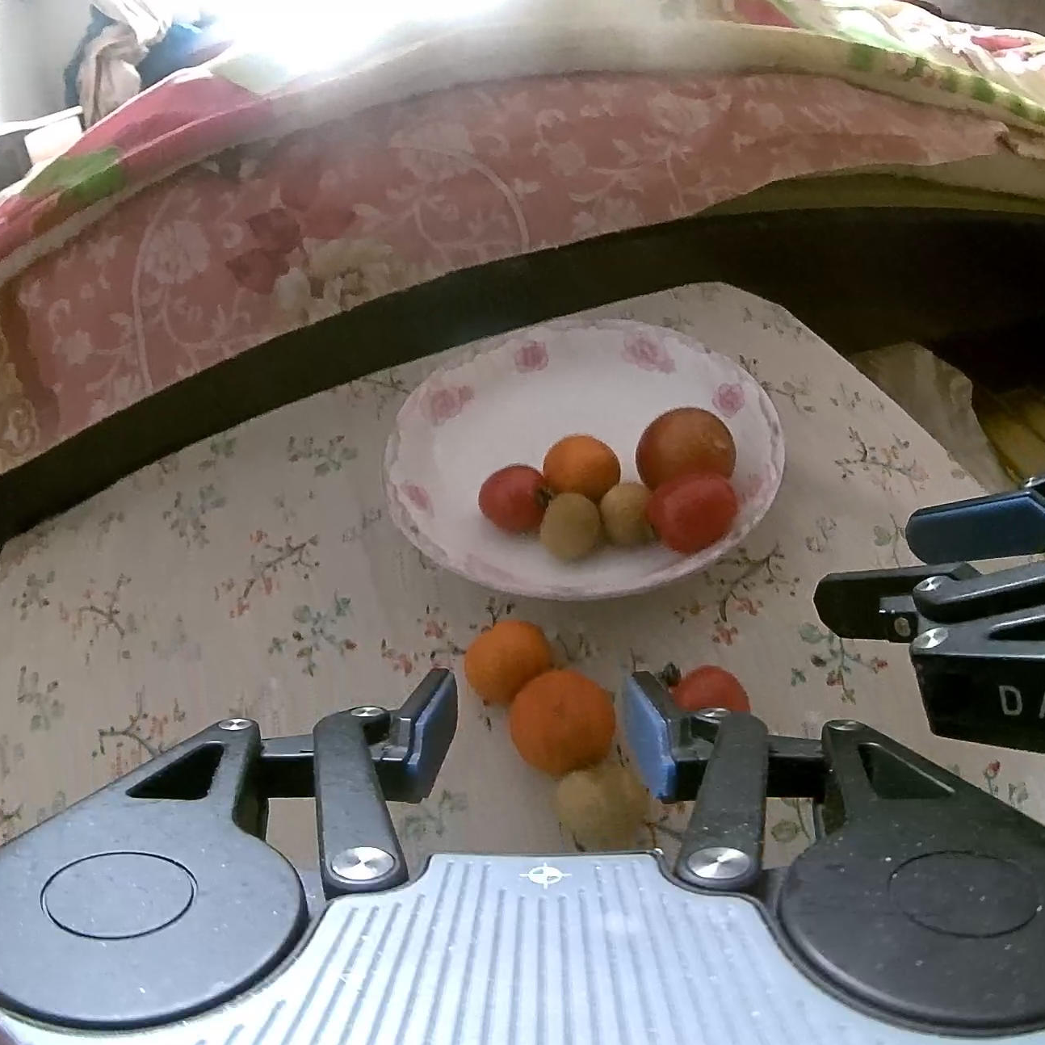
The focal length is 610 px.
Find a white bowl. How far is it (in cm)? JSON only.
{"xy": [466, 404], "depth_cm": 31.4}
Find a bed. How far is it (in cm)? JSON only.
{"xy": [385, 203], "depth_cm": 30.3}
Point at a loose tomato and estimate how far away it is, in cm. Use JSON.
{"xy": [710, 689], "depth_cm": 19.4}
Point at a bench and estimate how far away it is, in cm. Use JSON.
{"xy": [143, 566], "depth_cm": 28.6}
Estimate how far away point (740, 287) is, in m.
0.415
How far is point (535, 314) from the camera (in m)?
0.376
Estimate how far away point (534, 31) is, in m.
0.270
